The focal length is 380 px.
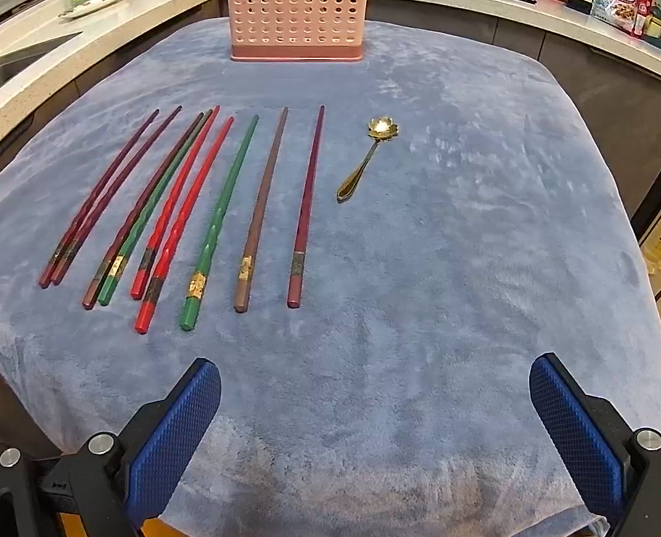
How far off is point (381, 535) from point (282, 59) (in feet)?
1.725

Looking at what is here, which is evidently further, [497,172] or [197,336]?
[497,172]

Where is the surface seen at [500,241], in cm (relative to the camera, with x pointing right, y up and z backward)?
(12.7, 2.0, -26.6)

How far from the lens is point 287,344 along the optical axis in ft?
0.710

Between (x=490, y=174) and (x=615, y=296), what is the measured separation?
0.505 feet

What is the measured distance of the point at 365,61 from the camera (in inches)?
18.34

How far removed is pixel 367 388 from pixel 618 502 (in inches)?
6.17

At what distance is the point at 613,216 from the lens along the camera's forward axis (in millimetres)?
288

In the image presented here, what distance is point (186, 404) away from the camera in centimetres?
9.3

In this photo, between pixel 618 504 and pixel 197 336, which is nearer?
pixel 618 504

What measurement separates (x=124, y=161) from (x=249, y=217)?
0.535 feet

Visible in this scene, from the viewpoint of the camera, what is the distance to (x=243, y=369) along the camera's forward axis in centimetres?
20.7

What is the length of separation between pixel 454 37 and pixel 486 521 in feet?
2.310

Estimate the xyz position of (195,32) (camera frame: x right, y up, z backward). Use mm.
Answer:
(-258, 419, -567)

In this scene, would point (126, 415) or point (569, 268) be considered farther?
point (569, 268)

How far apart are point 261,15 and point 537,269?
0.443 meters

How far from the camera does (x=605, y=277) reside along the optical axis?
245 mm

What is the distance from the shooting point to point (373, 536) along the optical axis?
17.3 cm

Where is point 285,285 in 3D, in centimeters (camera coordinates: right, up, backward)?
(-2.9, -1.1, -24.3)

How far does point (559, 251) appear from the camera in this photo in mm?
261

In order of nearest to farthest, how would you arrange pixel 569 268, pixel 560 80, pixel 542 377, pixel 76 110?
pixel 542 377, pixel 569 268, pixel 76 110, pixel 560 80

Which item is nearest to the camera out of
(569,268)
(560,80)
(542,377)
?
(542,377)

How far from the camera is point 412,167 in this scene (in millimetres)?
318
